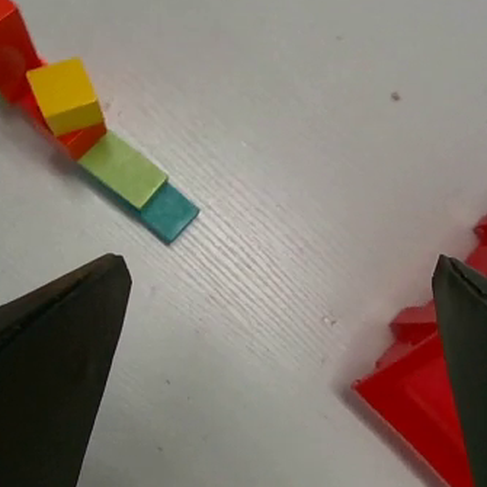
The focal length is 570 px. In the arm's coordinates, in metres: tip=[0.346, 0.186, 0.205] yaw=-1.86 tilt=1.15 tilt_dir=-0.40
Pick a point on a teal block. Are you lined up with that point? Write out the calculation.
Teal block: pixel (169, 212)
Where the gripper would land, going straight down: (211, 313)
Offset right in the image ≈ -0.028 m
Offset up in the image ≈ 0.054 m
Image right, in the arm's axes = (cos(yaw), sin(yaw)) = (cos(-1.86), sin(-1.86)) = (-0.285, -0.958)
Image up, in the arm's axes = (-sin(yaw), cos(yaw)) = (0.958, -0.285)
Move = offset right × image right + offset up × image up = -0.028 × (-0.285, -0.958) + 0.054 × (0.958, -0.285) = (0.060, 0.011) m
New position = tip + move = (0.346, 0.186) + (0.060, 0.011) = (0.406, 0.197) m
Length of the move = √(0.060² + 0.011²) = 0.061 m
Lined up (within 0.02 m)? 0.061 ≥ 0.02, so no
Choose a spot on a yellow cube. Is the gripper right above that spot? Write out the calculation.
Yellow cube: pixel (63, 89)
Where the gripper would land, going straight down: (211, 313)
Offset right in the image ≈ -0.080 m
Offset up in the image ≈ 0.094 m
Image right, in the arm's axes = (cos(yaw), sin(yaw)) = (cos(-1.86), sin(-1.86)) = (-0.285, -0.958)
Image up, in the arm's axes = (-sin(yaw), cos(yaw)) = (0.958, -0.285)
Move = offset right × image right + offset up × image up = -0.080 × (-0.285, -0.958) + 0.094 × (0.958, -0.285) = (0.113, 0.050) m
New position = tip + move = (0.346, 0.186) + (0.113, 0.050) = (0.459, 0.236) m
Length of the move = √(0.113² + 0.050²) = 0.124 m
Lined up (within 0.02 m)? 0.124 ≥ 0.02, so no
